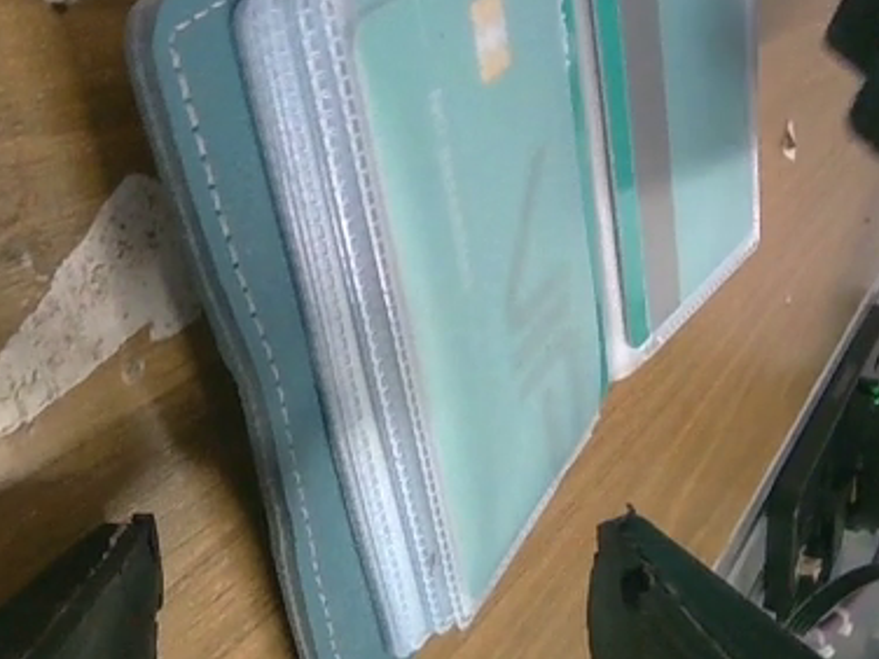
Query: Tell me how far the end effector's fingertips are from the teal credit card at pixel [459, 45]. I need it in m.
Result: 0.062m
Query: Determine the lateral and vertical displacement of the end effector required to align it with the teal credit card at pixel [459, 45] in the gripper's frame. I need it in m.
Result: right: 0.011m, up: 0.046m
